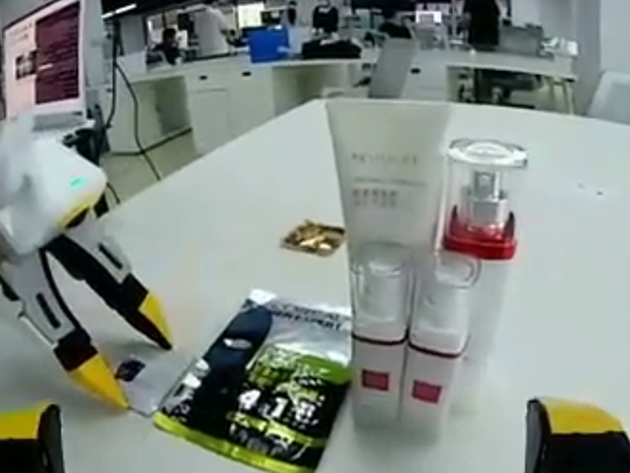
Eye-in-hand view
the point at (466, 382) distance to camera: 21.6cm
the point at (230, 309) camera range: 34.7cm
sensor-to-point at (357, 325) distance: 19.3cm
